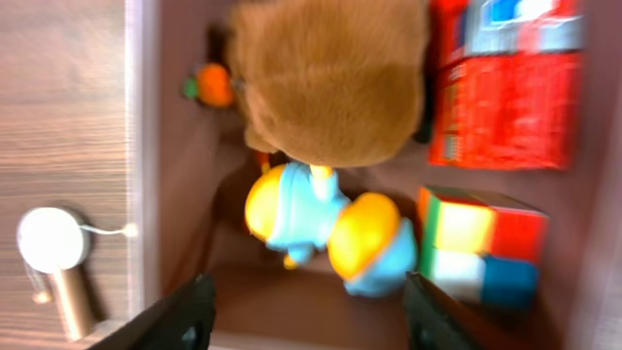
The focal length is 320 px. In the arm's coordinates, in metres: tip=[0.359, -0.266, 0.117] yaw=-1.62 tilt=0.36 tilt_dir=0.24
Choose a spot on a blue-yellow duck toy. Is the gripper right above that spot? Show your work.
Blue-yellow duck toy: pixel (305, 219)
Going straight down, the gripper lands at: (325, 221)
Gap right in the image ≈ -0.010 m
Gap up in the image ≈ 0.002 m
Image right, in the arm's axes = (cos(yaw), sin(yaw)) = (cos(-1.62), sin(-1.62)) = (-0.049, -0.999)
Image up, in the arm's axes = (-sin(yaw), cos(yaw)) = (0.999, -0.049)
Move = gap right * image right + gap up * image up = -0.010 * (-0.049, -0.999) + 0.002 * (0.999, -0.049) = (0.002, 0.010) m
New position = tip + move = (0.359, -0.266) + (0.002, 0.010) = (0.361, -0.256) m
Distance to move = sqrt(0.002^2 + 0.010^2) = 0.010 m
Lined up (within 0.02 m)? 0.010 < 0.02, so yes
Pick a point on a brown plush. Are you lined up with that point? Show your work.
Brown plush: pixel (325, 54)
Going straight down, the gripper lands at: (325, 221)
Gap right in the image ≈ 0.001 m
Gap up in the image ≈ 0.078 m
Image right, in the arm's axes = (cos(yaw), sin(yaw)) = (cos(-1.62), sin(-1.62)) = (-0.049, -0.999)
Image up, in the arm's axes = (-sin(yaw), cos(yaw)) = (0.999, -0.049)
Move = gap right * image right + gap up * image up = 0.001 * (-0.049, -0.999) + 0.078 * (0.999, -0.049) = (0.078, -0.005) m
New position = tip + move = (0.359, -0.266) + (0.078, -0.005) = (0.437, -0.271) m
Distance to move = sqrt(0.078^2 + (-0.005)^2) = 0.078 m
Lined up (within 0.02 m)? 0.078 >= 0.02, so no
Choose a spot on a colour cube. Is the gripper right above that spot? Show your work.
Colour cube: pixel (484, 228)
Going straight down, the gripper lands at: (325, 221)
Gap right in the image ≈ 0.079 m
Gap up in the image ≈ 0.003 m
Image right, in the arm's axes = (cos(yaw), sin(yaw)) = (cos(-1.62), sin(-1.62)) = (-0.049, -0.999)
Image up, in the arm's axes = (-sin(yaw), cos(yaw)) = (0.999, -0.049)
Move = gap right * image right + gap up * image up = 0.079 * (-0.049, -0.999) + 0.003 * (0.999, -0.049) = (-0.001, -0.079) m
New position = tip + move = (0.359, -0.266) + (-0.001, -0.079) = (0.358, -0.345) m
Distance to move = sqrt((-0.001)^2 + (-0.079)^2) = 0.079 m
Lined up (within 0.02 m)? 0.079 >= 0.02, so no
